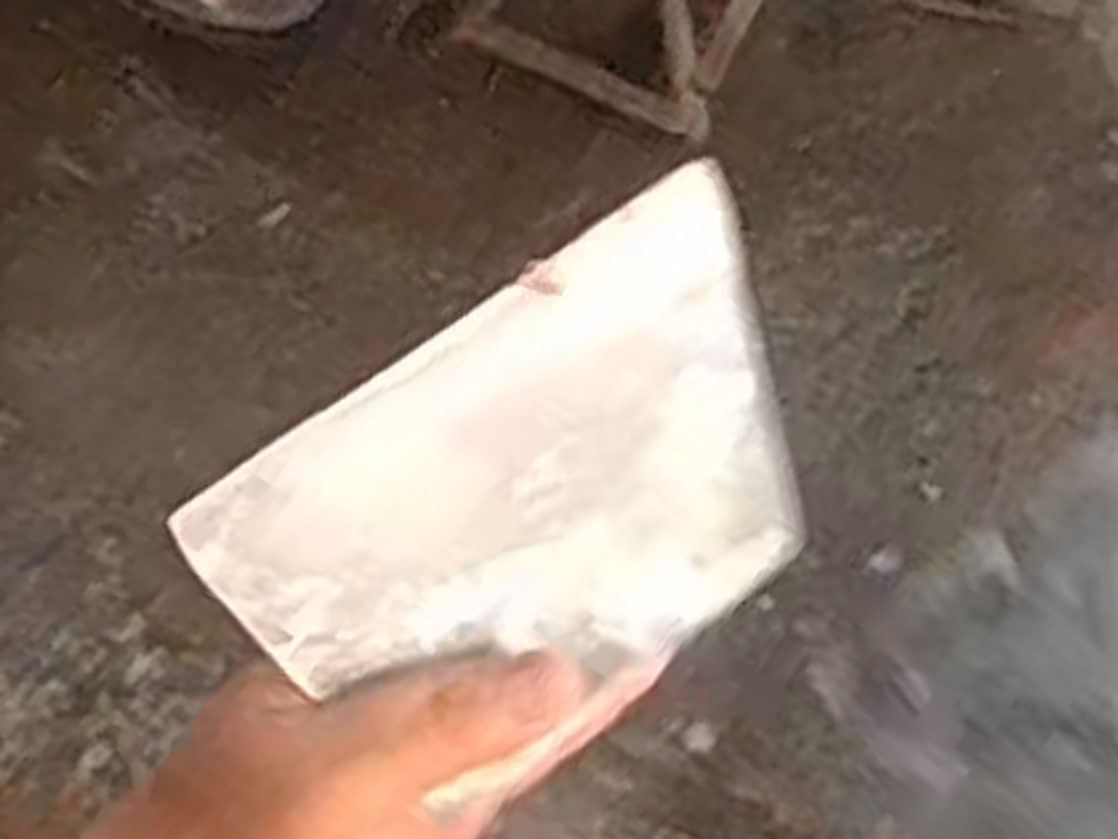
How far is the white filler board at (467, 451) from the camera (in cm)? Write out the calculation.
Opposite edges: (187, 567), (735, 196)
True span ≈ 14.7 cm
Span in the image = √((735 − 187)² + (567 − 196)²) = 662 px
Focal length ≈ 1740 px
Distance from the camera = focal length × true span / span in the image = 1740 × 14.7 / 662 = 38.6 cm
